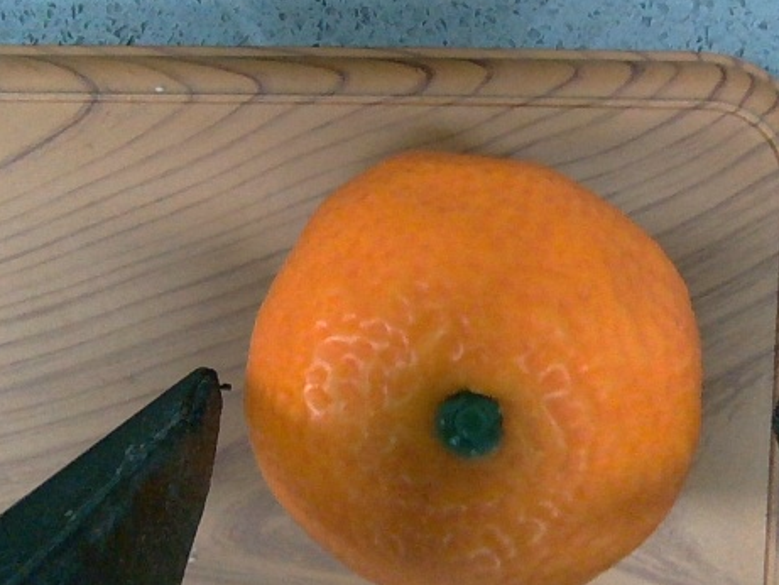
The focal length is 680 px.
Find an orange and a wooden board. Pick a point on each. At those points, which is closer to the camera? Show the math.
Orange: pixel (472, 374), depth ≈ 8.4 cm
Wooden board: pixel (100, 205), depth ≈ 15.2 cm
Depths: 8.4 < 15.2
Closer to the camera: orange
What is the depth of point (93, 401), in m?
0.154
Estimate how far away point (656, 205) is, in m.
0.151
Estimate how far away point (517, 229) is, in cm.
9.0
